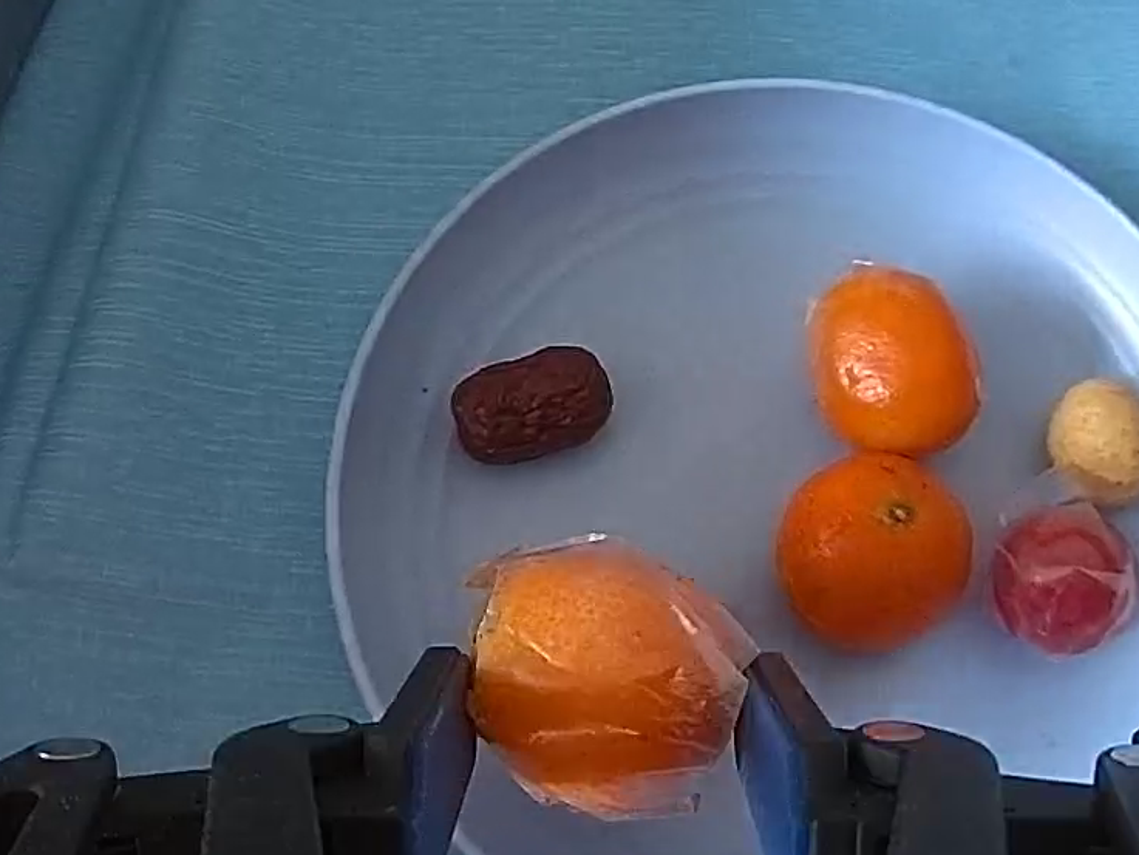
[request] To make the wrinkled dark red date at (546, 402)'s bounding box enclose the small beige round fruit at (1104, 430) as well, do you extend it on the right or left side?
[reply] right
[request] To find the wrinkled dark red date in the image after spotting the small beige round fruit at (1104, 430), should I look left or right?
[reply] left
